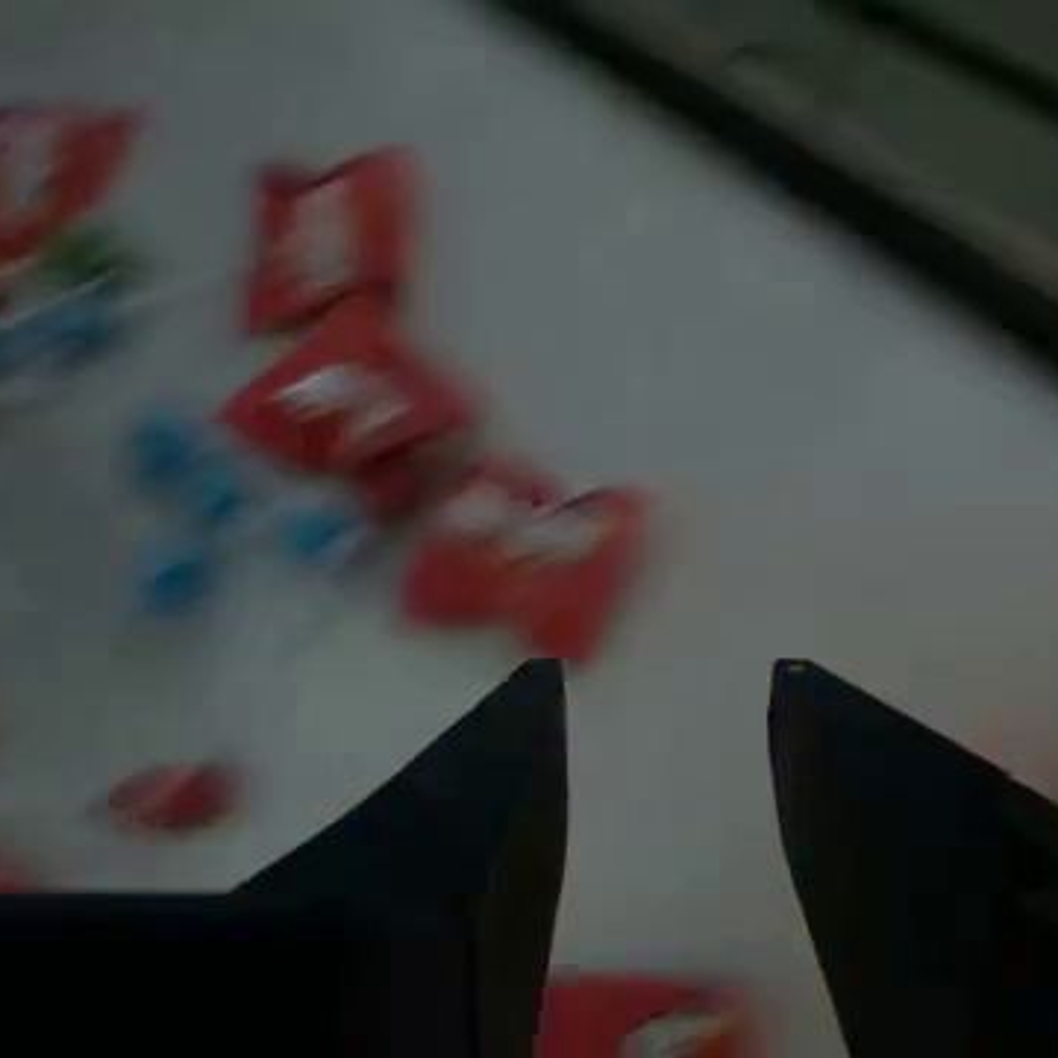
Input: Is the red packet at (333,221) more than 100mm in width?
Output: nope
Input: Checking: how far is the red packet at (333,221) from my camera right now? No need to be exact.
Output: 390mm
